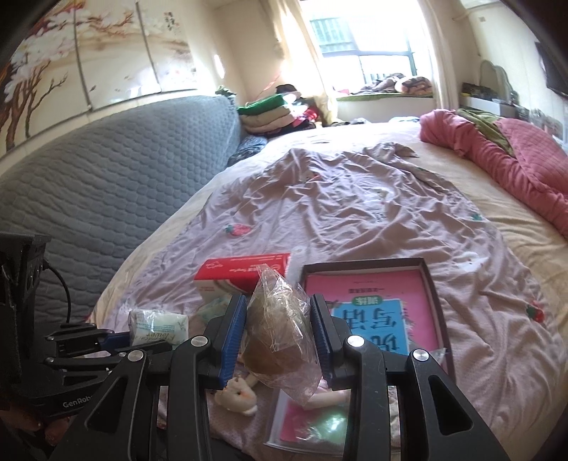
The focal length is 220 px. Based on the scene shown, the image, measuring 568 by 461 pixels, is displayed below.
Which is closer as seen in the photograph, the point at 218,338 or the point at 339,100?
the point at 218,338

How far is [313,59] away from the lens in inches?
71.94

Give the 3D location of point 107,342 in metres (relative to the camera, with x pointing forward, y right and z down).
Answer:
(0.130, -0.149, 0.086)

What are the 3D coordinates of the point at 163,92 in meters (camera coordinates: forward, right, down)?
(1.112, -0.821, -1.060)

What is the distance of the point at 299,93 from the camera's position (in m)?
2.11

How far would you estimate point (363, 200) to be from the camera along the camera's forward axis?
1.907 feet

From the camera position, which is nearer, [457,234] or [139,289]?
[457,234]

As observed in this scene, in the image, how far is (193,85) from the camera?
4.671 feet

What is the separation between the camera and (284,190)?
0.73 m

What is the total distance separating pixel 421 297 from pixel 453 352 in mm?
113

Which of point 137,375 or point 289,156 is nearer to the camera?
point 137,375

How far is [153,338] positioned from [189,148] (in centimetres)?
119.5

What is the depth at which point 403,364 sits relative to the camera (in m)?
0.06

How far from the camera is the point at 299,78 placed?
83.99 inches

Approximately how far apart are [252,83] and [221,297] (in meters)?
2.93

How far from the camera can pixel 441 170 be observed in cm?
61.9

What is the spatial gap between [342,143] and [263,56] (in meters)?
2.17
